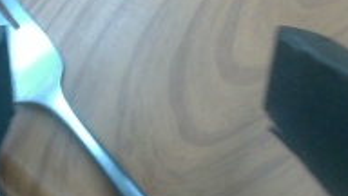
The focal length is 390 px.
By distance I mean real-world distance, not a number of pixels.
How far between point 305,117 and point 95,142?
0.065 metres

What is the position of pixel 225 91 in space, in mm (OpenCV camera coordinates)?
(18, -2, 146)

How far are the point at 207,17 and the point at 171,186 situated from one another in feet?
0.207

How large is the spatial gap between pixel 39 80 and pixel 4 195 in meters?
0.039

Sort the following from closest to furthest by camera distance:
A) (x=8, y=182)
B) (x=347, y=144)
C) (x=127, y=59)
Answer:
(x=347, y=144) → (x=8, y=182) → (x=127, y=59)

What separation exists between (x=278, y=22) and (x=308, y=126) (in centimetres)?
6.6

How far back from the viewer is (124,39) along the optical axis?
13.9cm

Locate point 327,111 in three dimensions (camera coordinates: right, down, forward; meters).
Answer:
(0.034, 0.003, 0.095)

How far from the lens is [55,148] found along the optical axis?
126mm

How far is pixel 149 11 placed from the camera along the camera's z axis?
14.4cm

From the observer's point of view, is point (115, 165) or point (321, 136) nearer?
point (321, 136)

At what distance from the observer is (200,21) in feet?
0.486

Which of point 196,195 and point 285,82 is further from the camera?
point 196,195

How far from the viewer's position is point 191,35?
0.480 feet

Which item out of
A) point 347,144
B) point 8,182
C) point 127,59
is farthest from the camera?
point 127,59

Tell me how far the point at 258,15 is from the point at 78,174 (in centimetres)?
8.9

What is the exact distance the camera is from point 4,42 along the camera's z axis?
0.311 feet

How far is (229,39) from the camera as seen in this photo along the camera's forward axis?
0.150 metres

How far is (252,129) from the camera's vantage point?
146 mm

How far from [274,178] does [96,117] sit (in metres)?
0.066

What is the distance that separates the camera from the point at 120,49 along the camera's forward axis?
0.454ft

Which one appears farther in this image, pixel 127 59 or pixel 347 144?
pixel 127 59

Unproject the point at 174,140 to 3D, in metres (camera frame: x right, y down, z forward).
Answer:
(0.000, 0.015, 0.137)
